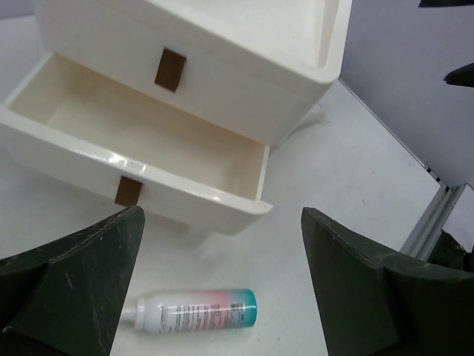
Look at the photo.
In which direction and by how much should the end effector translate sideways to align with the tube seen at (191, 311)?
1.5 in left

What is the depth gap between the gripper fingertips and the tube seen at (191, 311), along the approach direction only?
0.3 in

